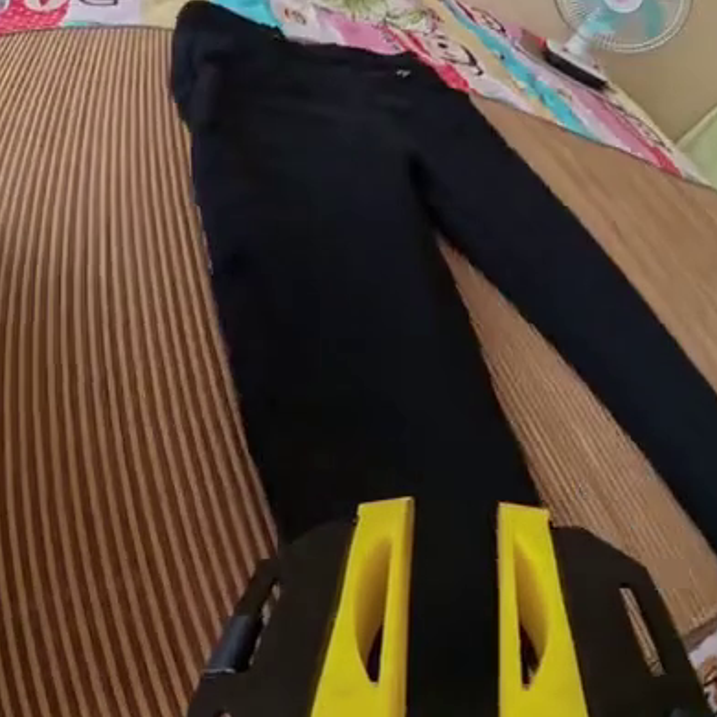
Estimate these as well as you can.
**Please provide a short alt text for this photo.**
A pair of black trousers lies spread out on a brown ribbed mat in front of a robotic gripper.

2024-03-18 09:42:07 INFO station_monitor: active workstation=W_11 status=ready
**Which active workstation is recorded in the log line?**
The active workstation recorded in the log line is W_11.

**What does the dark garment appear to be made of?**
Black fabric

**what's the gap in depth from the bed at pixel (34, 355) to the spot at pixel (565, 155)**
20.7 inches

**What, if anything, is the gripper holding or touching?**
The gripper's jaws are open around the lower end of a black trouser leg, and it does not clearly appear to be gripping it.

